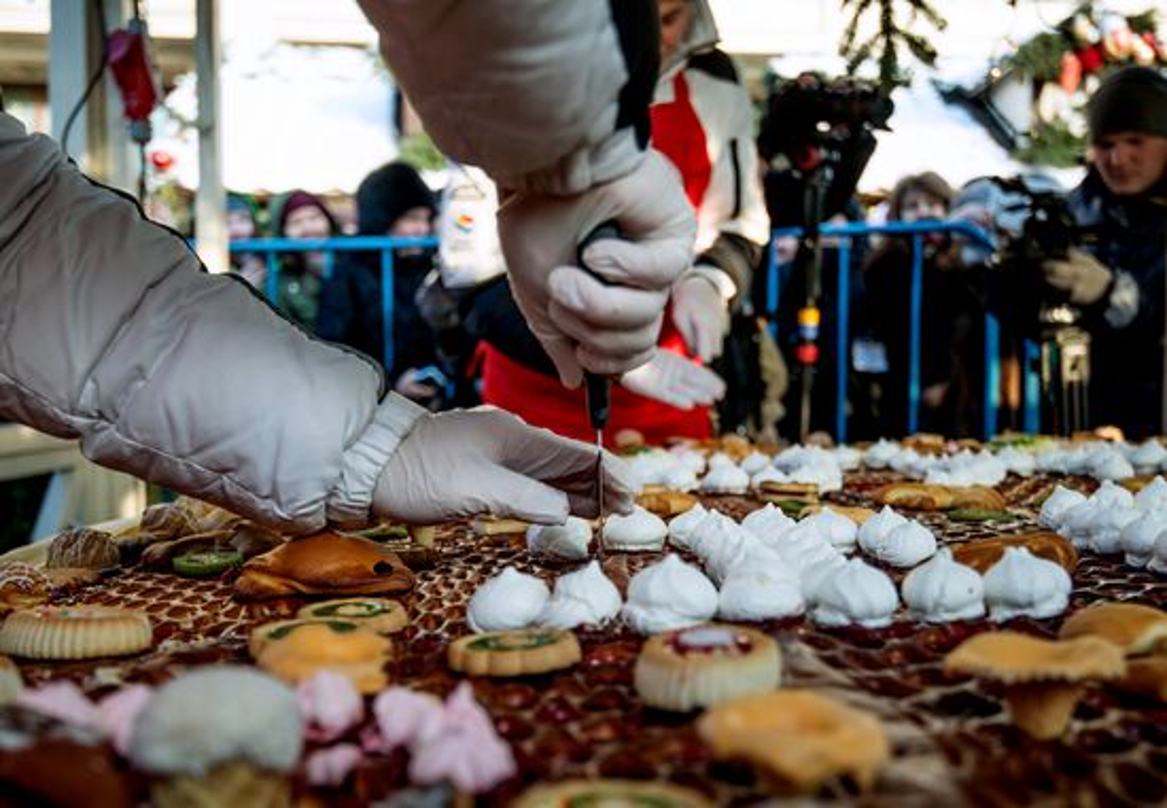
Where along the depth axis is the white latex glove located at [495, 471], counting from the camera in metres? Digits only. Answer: 1.43
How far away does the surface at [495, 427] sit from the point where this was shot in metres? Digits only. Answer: 1.47
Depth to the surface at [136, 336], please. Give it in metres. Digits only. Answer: 1.36
